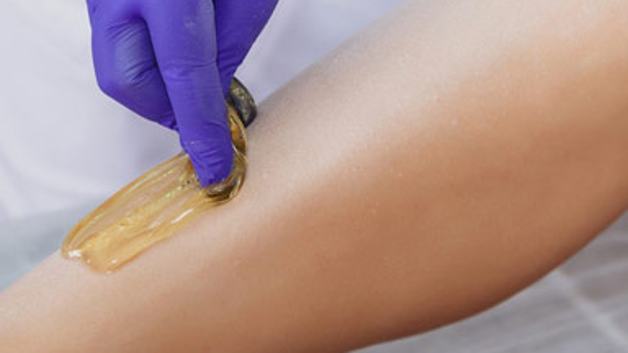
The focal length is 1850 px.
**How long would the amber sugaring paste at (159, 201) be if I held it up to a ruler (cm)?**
~9.7 centimeters

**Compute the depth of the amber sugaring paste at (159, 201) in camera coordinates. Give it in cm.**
~79.0 centimeters

